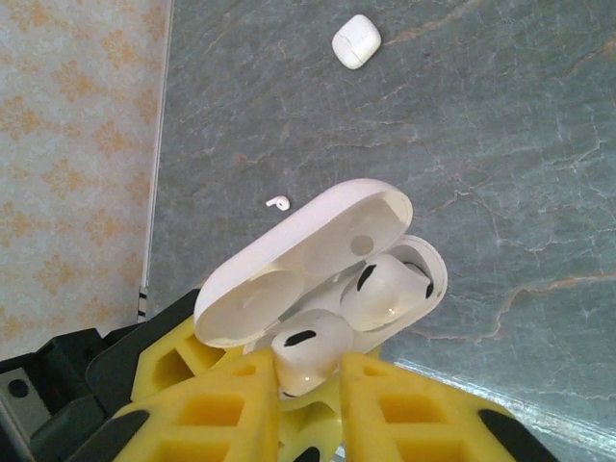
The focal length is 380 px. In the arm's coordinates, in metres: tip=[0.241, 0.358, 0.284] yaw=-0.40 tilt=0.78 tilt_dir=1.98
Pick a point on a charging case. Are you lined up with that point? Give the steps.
Charging case: at (292, 274)
Spot straight below the gripper: (313, 369)
Error right in the picture ≈ -0.001 m
Error up in the picture ≈ 0.023 m
Picture right, in the arm's axes = (cos(yaw), sin(yaw)) = (cos(-0.40), sin(-0.40)) = (0.921, -0.389)
Picture up, in the arm's axes = (-sin(yaw), cos(yaw)) = (0.389, 0.921)
Move = error right × picture right + error up × picture up = -0.001 × (0.921, -0.389) + 0.023 × (0.389, 0.921) = (0.008, 0.022) m
Goal = tip + move = (0.241, 0.358) + (0.008, 0.022) = (0.249, 0.380) m
Distance to move = √(0.008² + 0.022²) = 0.023 m
Lined up (within 0.02 m)? 0.023 ≥ 0.02, so no
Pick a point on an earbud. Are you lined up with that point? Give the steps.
Earbud: at (388, 288)
Spot straight below the gripper: (313, 369)
Error right in the picture ≈ 0.018 m
Error up in the picture ≈ 0.021 m
Picture right, in the arm's axes = (cos(yaw), sin(yaw)) = (cos(-0.40), sin(-0.40)) = (0.921, -0.389)
Picture up, in the arm's axes = (-sin(yaw), cos(yaw)) = (0.389, 0.921)
Move = error right × picture right + error up × picture up = 0.018 × (0.921, -0.389) + 0.021 × (0.389, 0.921) = (0.025, 0.012) m
Goal = tip + move = (0.241, 0.358) + (0.025, 0.012) = (0.266, 0.370) m
Distance to move = √(0.025² + 0.012²) = 0.028 m
Lined up (within 0.02 m)? 0.028 ≥ 0.02, so no
